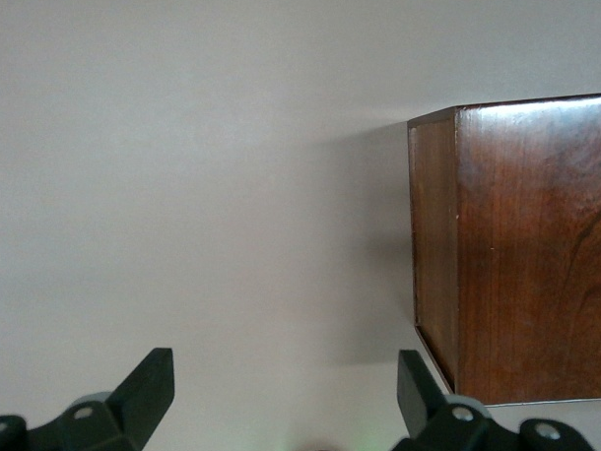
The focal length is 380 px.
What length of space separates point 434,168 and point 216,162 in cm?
33.3

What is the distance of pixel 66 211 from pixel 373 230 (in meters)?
0.510

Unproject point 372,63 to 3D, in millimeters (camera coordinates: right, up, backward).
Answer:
(109, 244, -571)

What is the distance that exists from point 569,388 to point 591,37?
49.3 cm

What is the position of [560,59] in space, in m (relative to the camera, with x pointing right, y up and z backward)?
(0.387, 0.248, -0.555)

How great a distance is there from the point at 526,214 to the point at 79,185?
647 millimetres

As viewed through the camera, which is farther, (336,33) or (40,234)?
(40,234)

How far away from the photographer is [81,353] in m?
0.688

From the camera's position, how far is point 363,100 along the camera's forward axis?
1.908 feet

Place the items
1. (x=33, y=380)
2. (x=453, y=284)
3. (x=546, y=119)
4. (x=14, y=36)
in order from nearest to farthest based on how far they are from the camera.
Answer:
(x=546, y=119) < (x=453, y=284) < (x=14, y=36) < (x=33, y=380)

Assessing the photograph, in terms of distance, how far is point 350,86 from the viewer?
0.579m

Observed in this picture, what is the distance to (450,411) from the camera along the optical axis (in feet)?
0.344

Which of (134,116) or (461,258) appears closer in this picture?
(461,258)

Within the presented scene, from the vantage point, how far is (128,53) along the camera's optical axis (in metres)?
0.586

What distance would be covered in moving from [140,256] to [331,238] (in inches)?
12.71

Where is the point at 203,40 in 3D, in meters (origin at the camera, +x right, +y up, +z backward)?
(-0.146, 0.279, -0.577)

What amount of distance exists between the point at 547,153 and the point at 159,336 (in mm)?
640

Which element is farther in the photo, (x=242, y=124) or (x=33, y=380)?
(x=33, y=380)

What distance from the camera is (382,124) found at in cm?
58.7

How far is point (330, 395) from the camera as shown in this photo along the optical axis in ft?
2.234

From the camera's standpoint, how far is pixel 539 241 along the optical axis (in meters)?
0.398

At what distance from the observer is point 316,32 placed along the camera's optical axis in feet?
1.858

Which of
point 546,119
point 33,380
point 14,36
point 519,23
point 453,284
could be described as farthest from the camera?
point 33,380
